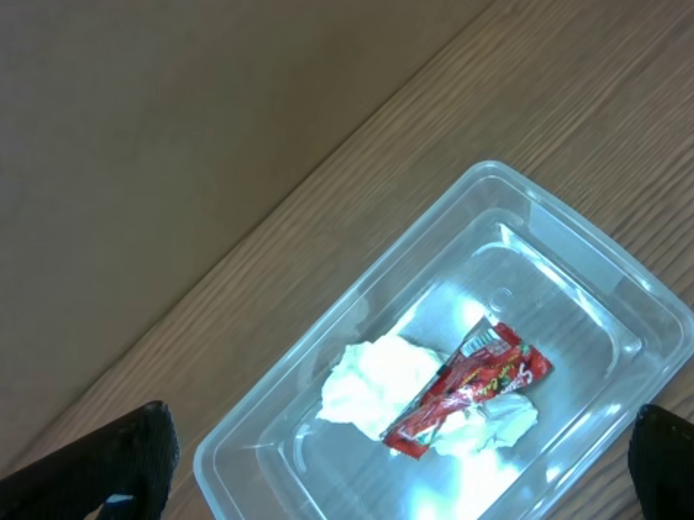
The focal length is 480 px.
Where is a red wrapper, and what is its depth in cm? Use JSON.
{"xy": [494, 365], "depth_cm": 36.2}
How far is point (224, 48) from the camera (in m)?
0.345
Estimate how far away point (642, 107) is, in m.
0.437
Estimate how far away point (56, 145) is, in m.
0.311
